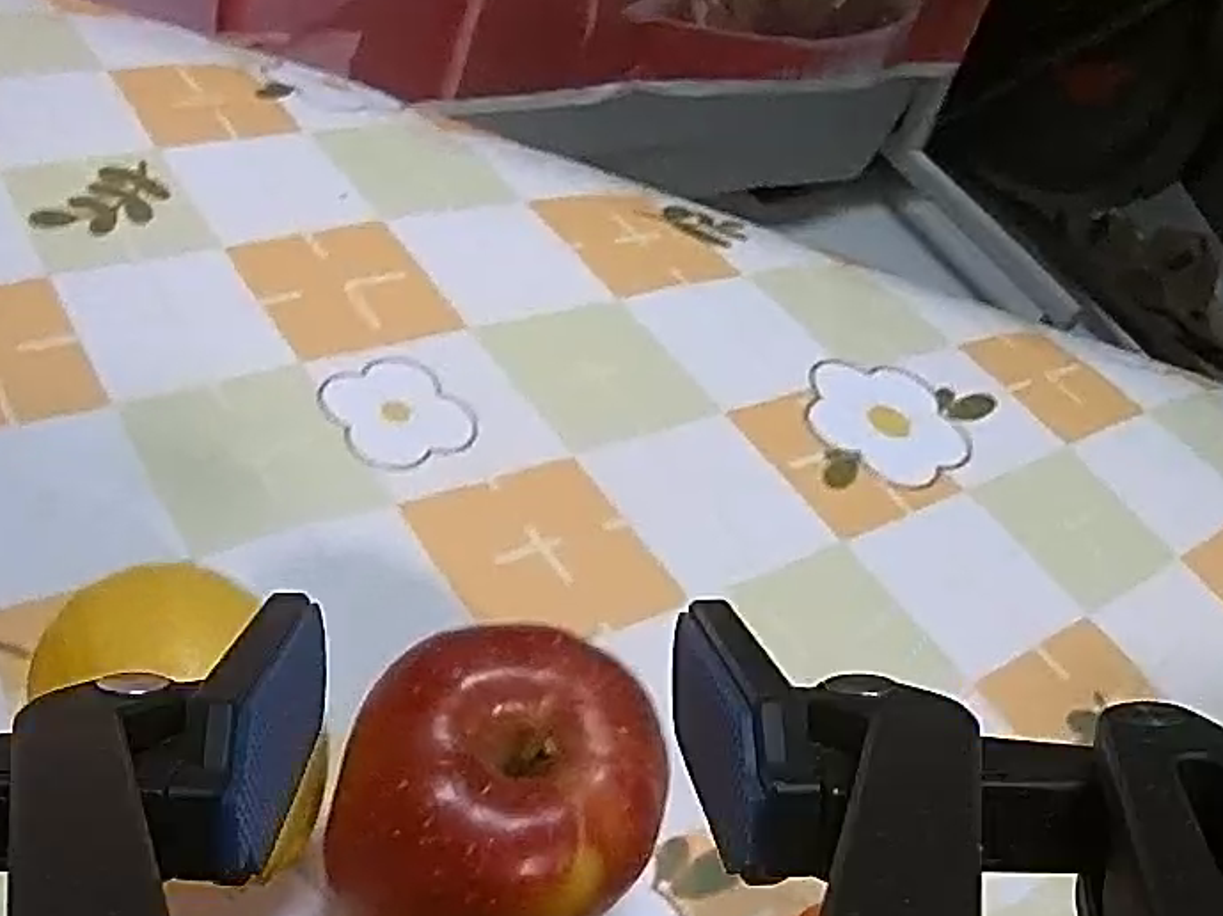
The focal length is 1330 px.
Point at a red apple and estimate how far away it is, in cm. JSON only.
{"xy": [503, 769], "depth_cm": 22.4}
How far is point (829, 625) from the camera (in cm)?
33.6
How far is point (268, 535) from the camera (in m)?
0.322
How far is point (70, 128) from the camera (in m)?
0.434
